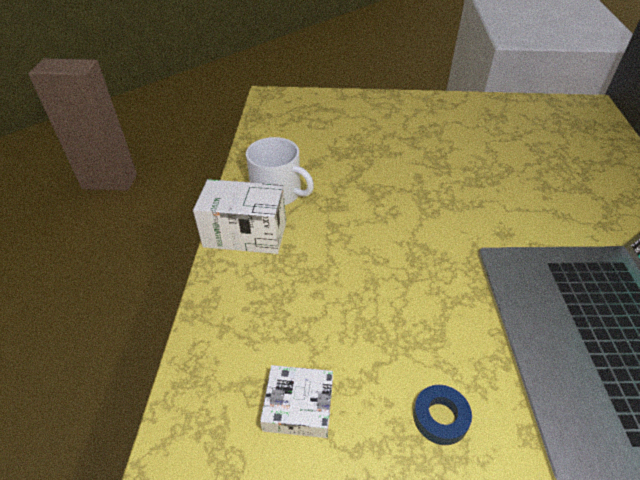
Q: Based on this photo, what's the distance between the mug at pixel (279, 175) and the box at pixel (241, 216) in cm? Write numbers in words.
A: twelve centimetres
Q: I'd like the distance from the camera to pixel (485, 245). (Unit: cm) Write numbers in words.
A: seventy-three centimetres
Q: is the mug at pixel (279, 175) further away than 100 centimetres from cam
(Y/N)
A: N
